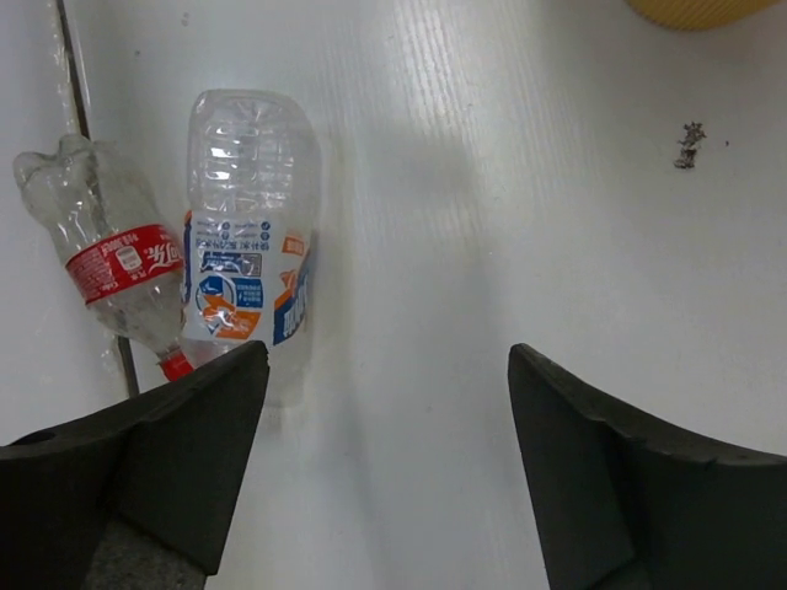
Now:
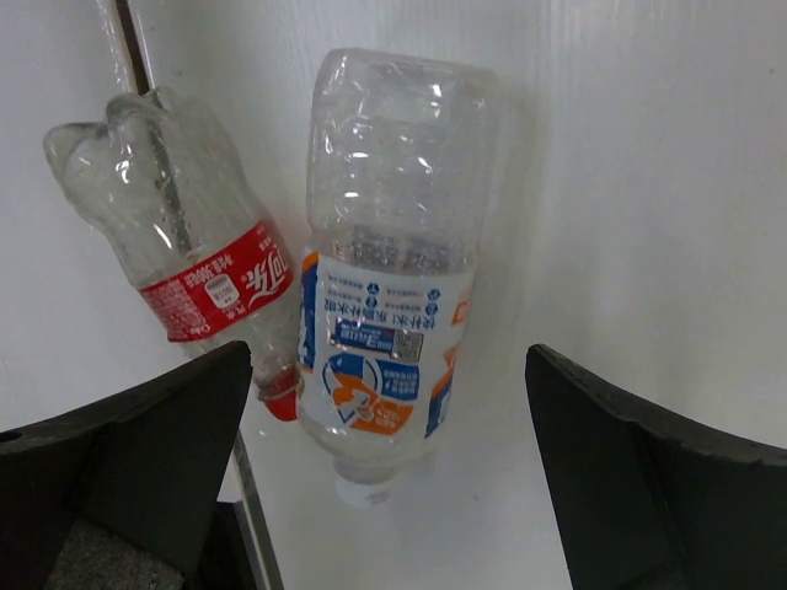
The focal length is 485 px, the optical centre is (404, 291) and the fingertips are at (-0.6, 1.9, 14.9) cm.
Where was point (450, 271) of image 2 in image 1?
[277, 210]
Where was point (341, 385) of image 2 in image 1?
[209, 304]
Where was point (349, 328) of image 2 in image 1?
[212, 258]
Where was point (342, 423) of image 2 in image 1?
[210, 334]
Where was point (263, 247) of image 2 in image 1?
[163, 238]
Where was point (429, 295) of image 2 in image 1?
[262, 226]
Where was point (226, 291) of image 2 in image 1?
[132, 259]
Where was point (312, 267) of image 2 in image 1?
[188, 221]
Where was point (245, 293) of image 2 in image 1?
[146, 262]
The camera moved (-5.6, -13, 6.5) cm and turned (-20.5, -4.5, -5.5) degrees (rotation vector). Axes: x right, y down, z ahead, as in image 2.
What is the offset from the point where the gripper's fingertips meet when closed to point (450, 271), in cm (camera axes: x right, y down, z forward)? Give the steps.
Match in image 1: (277, 210)
Lens distortion: small
With the camera's turn undone = (277, 210) rotated by (20.5, 4.5, 5.5) degrees = (321, 3)
Parallax in y = 3 − 271 = -268 px
Pixels from centre = 3 − 291 = -288 px
Depth = (focal length × move down − pixels from centre × move ahead) ÷ parallax = (485 × (-13) − (-288) × 6.5) ÷ (-268) = (-6305 − (-1872)) ÷ (-268) = -4433 ÷ (-268) = 16.5 cm
Right of the camera = (x − centre x) × depth ÷ focal length = (450 − 404) × 16.5 ÷ 485 = 1.6 cm
Down from the camera = (y − centre y) × depth ÷ focal length = (271 − 291) × 16.5 ÷ 485 = -0.7 cm
Offset = (right, down, depth) − fingertips = (1.6, -0.7, 16.5) − (-0.6, 1.9, 14.9) = (2.2, -2.6, 1.6) cm
Would the fingertips close on that exact spot? no
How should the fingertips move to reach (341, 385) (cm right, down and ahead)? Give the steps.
Match in image 1: (209, 304)
Lens distortion: small
With the camera's turn undone = (209, 304) rotated by (20.5, 4.5, 5.5) degrees = (250, 109)
Parallax in y = 109 − 385 = -276 px
Pixels from centre = 109 − 291 = -182 px
Depth = (focal length × move down − pixels from centre × move ahead) ÷ parallax = (485 × (-13) − (-182) × 6.5) ÷ (-276) = (-6305 − (-1183)) ÷ (-276) = -5122 ÷ (-276) = 18.6 cm
Right of the camera = (x − centre x) × depth ÷ focal length = (341 − 404) × 18.6 ÷ 485 = -2.4 cm
Down from the camera = (y − centre y) × depth ÷ focal length = (385 − 291) × 18.6 ÷ 485 = 3.6 cm
Offset = (right, down, depth) − fingertips = (-2.4, 3.6, 18.6) − (-0.6, 1.9, 14.9) = (-1.8, 1.7, 3.7) cm
Would the fingertips close on that exact spot? no
